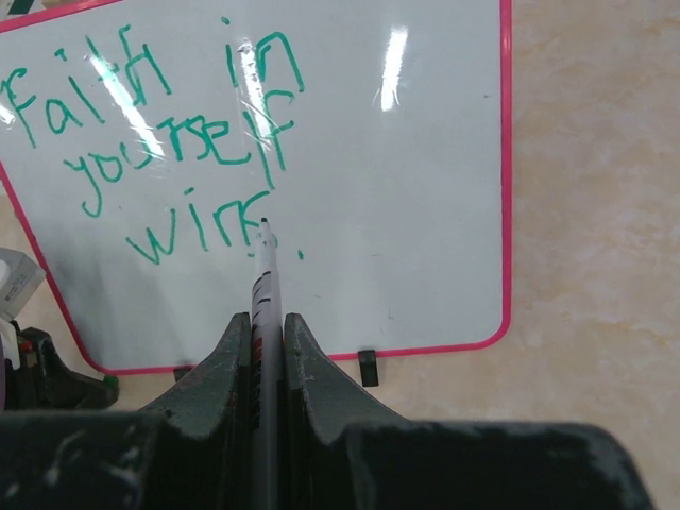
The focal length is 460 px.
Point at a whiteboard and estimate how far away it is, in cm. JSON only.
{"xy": [186, 117], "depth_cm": 29.7}
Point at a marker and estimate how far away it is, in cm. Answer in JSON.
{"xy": [267, 294], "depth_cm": 15.0}
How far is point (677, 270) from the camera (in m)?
0.350
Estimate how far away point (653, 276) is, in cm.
35.2
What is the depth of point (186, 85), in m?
0.287
